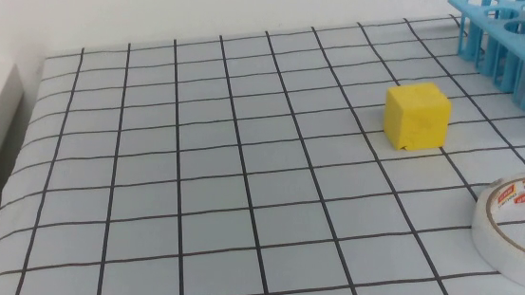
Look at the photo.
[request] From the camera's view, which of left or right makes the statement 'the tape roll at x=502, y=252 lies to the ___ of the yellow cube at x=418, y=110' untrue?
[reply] left
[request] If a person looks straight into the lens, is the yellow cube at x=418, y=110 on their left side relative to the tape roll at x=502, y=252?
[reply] no
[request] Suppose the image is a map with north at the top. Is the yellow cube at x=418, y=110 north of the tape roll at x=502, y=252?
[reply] yes
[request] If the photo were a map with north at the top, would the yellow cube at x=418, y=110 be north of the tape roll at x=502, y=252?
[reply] yes
